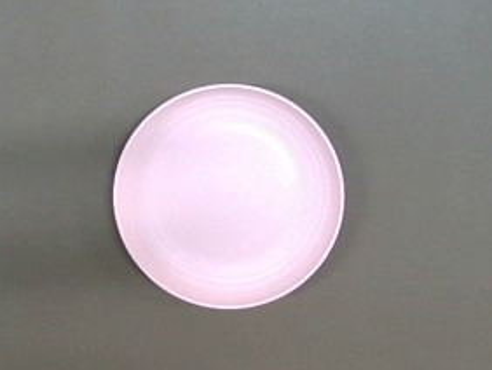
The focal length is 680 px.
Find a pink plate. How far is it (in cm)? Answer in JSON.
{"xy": [229, 198], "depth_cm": 59.2}
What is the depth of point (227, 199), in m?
0.592
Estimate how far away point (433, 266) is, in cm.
61.0
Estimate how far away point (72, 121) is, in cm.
59.2
